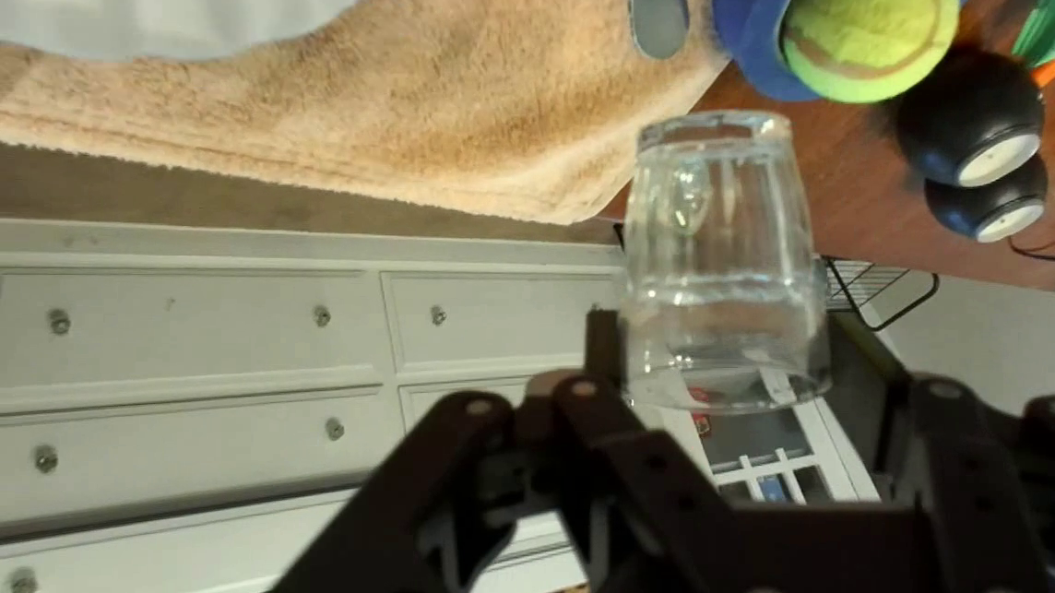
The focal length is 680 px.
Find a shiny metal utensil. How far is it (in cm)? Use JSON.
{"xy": [657, 3], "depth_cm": 25.6}
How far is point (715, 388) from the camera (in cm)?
14.1
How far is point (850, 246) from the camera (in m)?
0.52
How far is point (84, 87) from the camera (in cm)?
21.5
